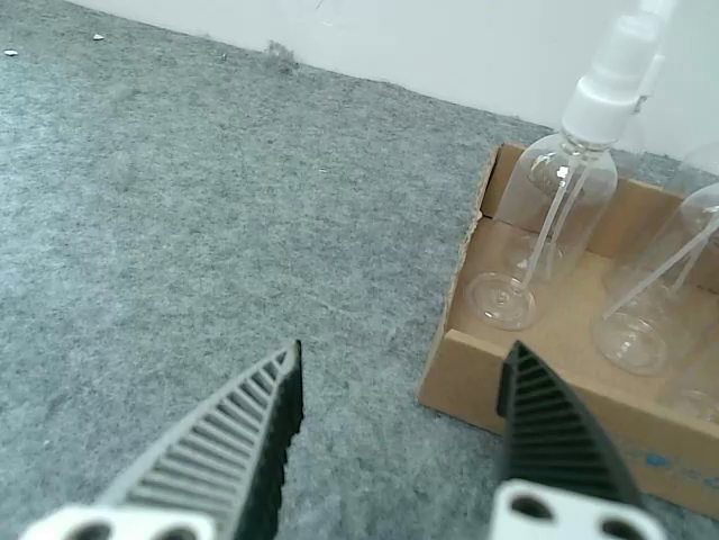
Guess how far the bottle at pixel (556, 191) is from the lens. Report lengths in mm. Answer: 213 mm.
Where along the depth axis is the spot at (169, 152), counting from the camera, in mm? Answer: 337 mm.
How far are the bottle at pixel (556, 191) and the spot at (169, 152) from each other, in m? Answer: 0.247 m.
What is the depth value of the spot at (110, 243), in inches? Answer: 10.8 in.
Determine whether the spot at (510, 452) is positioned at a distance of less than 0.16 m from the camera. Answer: Yes.
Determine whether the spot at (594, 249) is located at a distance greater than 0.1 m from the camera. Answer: Yes.
